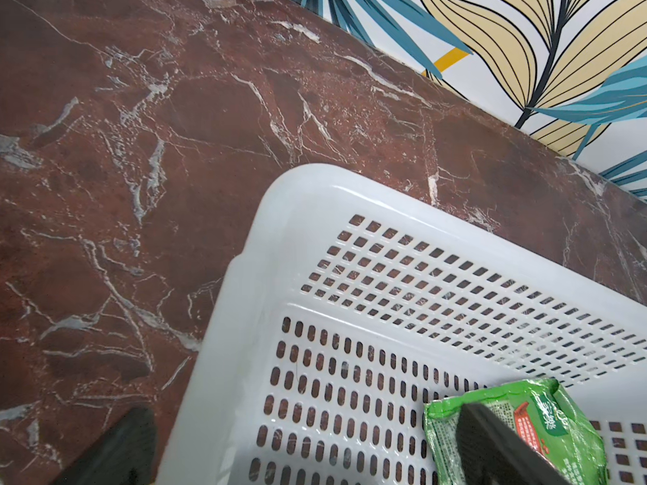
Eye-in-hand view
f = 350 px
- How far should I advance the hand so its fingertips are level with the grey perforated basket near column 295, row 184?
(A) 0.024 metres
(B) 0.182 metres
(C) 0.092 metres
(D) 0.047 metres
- (C) 0.092 metres
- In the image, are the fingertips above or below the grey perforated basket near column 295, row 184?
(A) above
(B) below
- (B) below
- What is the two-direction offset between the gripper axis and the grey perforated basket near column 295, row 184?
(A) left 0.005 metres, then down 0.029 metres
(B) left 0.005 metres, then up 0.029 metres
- (B) left 0.005 metres, then up 0.029 metres
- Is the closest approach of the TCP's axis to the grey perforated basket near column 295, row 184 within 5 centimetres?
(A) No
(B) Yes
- (B) Yes
